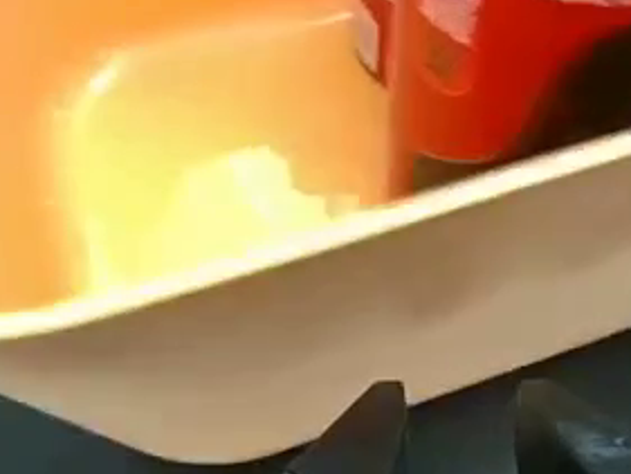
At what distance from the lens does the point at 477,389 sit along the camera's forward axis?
0.641 ft

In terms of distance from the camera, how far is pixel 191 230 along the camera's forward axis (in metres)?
0.223

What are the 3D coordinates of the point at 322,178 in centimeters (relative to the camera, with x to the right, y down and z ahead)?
(0.3, -1.8, 23.0)

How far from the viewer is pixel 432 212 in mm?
90

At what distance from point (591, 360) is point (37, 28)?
19.3cm

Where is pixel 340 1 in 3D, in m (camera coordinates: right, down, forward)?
(0.009, -0.082, 0.261)

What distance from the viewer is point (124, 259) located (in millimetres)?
219

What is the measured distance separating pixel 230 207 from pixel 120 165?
0.039 metres

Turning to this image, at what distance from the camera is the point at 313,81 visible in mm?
249

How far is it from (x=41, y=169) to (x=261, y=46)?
0.083 m

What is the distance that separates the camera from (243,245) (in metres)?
0.220

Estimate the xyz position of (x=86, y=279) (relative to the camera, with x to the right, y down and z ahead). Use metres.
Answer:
(-0.065, 0.013, 0.216)

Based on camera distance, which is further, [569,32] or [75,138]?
[75,138]

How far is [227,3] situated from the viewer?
0.260m

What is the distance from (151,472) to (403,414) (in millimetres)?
118

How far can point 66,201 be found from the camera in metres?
0.228

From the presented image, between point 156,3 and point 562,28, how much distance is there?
0.518 ft

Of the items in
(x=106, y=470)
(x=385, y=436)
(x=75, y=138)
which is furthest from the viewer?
(x=75, y=138)

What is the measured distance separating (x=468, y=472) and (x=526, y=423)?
3.84 inches

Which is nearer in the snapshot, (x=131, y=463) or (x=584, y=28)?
(x=584, y=28)

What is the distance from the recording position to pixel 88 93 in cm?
25.1

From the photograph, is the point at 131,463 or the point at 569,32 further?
the point at 131,463

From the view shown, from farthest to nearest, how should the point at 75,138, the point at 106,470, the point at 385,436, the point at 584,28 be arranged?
the point at 75,138
the point at 106,470
the point at 584,28
the point at 385,436
